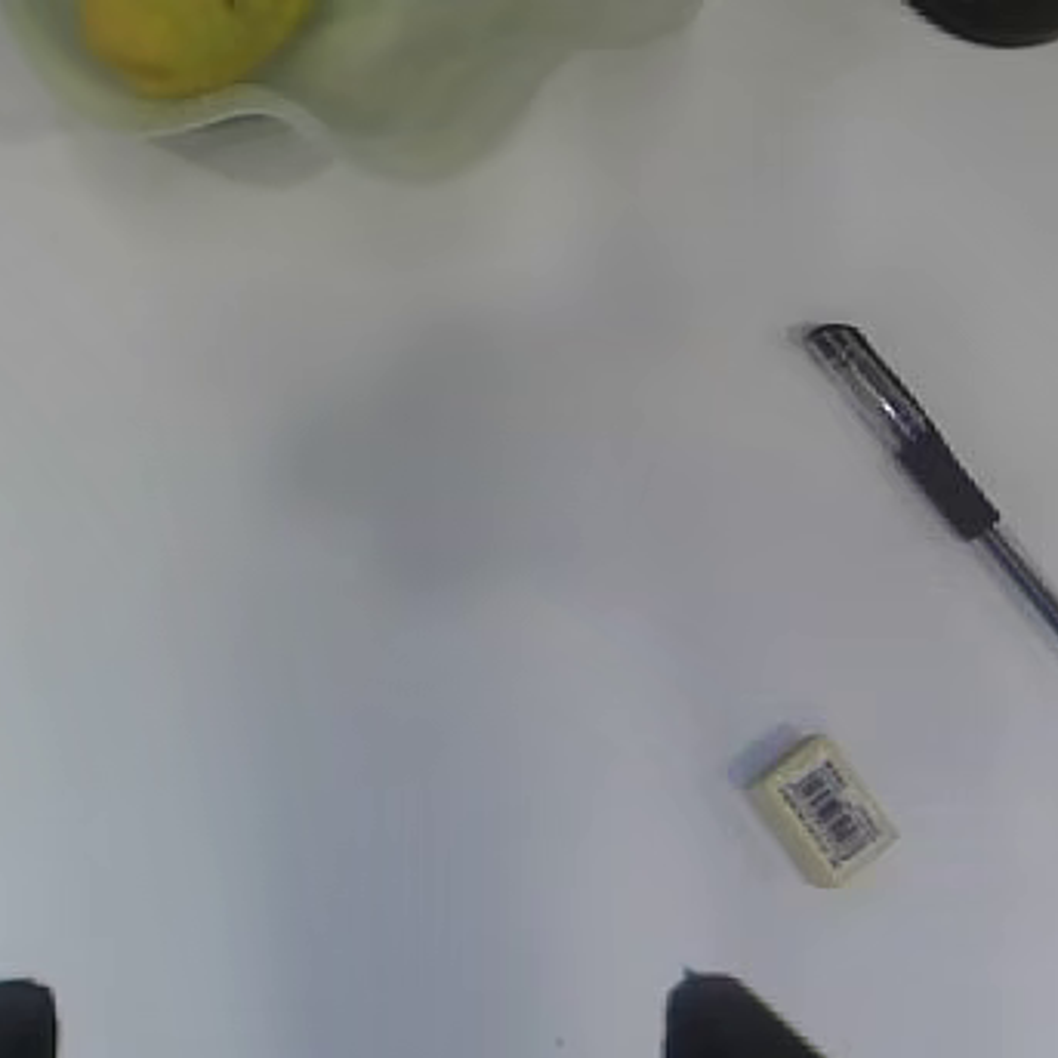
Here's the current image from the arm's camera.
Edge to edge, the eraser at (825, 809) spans 3.3 cm.
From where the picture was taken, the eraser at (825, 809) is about 36.9 cm away.
